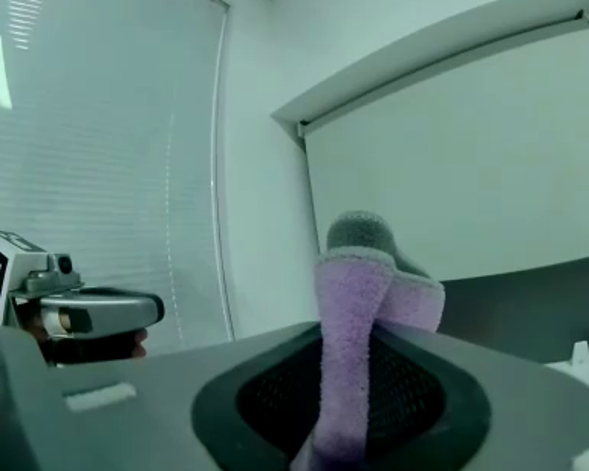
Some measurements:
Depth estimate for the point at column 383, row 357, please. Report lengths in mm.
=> 85 millimetres
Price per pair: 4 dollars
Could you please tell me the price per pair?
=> 4 dollars
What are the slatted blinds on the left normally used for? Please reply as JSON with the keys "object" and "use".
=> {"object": "slatted blinds", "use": "controlling light and privacy"}
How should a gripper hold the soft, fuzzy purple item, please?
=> Pinch a fold gently but securely
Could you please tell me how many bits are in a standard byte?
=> Eight bits
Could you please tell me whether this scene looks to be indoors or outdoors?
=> Indoors, in a room
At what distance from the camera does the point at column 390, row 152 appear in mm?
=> 808 millimetres
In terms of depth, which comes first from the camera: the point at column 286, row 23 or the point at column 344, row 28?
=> the point at column 344, row 28
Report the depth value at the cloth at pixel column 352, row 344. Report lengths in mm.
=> 95 millimetres
